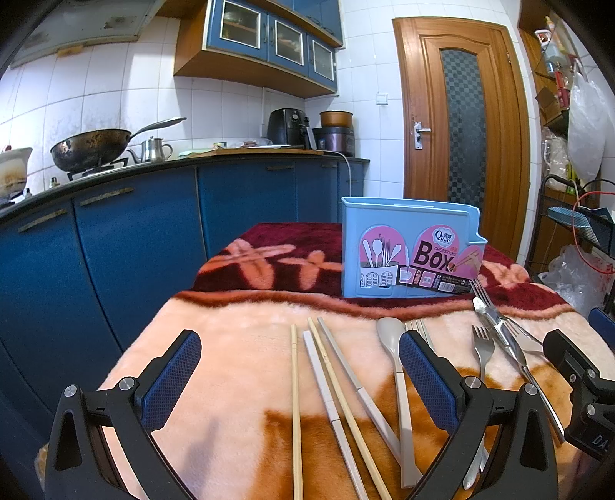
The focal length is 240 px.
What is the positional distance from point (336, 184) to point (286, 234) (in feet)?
2.949

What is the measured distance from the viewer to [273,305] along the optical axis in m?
0.246

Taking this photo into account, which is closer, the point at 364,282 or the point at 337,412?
the point at 337,412

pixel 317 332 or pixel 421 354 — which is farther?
pixel 317 332

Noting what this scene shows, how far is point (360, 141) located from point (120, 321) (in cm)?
167.6

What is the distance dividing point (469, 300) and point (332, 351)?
0.621 ft

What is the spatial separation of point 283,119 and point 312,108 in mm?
651

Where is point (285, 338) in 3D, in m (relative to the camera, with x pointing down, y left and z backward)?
(0.065, 0.015, -0.201)

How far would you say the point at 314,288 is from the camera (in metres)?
0.291

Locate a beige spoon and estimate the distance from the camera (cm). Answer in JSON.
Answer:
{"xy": [398, 381], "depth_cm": 14.3}

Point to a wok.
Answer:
(92, 148)

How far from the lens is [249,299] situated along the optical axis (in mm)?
258

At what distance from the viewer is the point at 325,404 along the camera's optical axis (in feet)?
0.445

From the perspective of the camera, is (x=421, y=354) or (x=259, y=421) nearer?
(x=421, y=354)

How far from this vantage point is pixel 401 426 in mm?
113

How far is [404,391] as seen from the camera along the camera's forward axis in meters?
0.135

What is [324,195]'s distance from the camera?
3.913 ft

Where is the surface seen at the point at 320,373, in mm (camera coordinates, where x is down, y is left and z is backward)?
(80, -13, -159)

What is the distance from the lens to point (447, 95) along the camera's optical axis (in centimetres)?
95.3
